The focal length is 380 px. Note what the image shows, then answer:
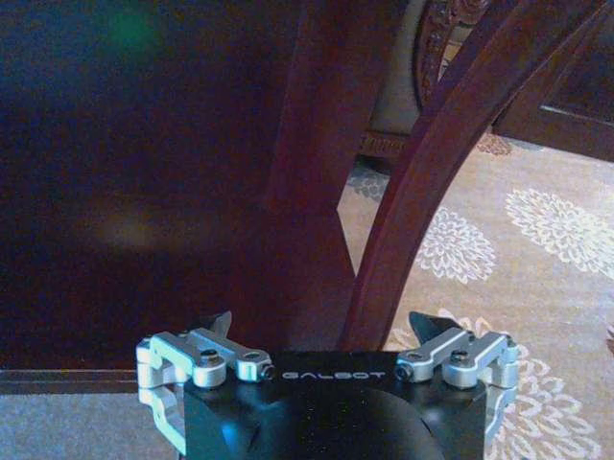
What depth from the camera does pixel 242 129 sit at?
754 mm
